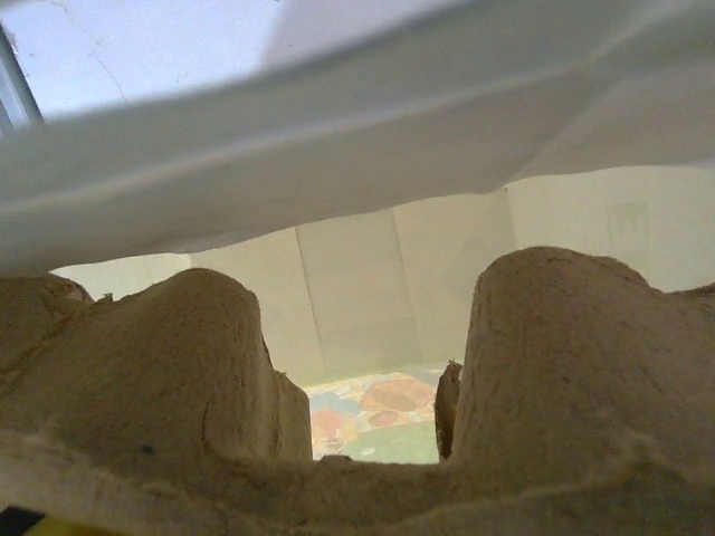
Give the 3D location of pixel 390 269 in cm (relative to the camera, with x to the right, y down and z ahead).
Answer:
(2.3, 0.1, 28.3)

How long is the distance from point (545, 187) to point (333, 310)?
156 millimetres

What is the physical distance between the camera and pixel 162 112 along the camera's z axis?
269 mm

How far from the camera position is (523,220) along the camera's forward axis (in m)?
0.277

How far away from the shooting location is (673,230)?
275mm

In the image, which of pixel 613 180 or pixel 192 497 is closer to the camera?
pixel 192 497

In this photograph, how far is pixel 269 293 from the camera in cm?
28.7

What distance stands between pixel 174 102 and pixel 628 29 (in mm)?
276

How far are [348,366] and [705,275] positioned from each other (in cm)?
23.6

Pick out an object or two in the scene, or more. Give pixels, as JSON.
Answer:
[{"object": "pulp cup carrier", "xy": [222, 367]}]

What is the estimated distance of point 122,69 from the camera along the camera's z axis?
26.8cm

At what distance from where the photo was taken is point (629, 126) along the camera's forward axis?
266mm

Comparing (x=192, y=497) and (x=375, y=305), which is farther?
(x=375, y=305)

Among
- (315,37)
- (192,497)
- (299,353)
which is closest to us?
(192,497)

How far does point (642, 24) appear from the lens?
0.840 feet

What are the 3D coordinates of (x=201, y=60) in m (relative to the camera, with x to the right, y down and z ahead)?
(-0.094, -0.127, 0.266)

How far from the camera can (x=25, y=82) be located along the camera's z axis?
270 mm

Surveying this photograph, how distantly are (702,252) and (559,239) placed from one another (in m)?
0.091
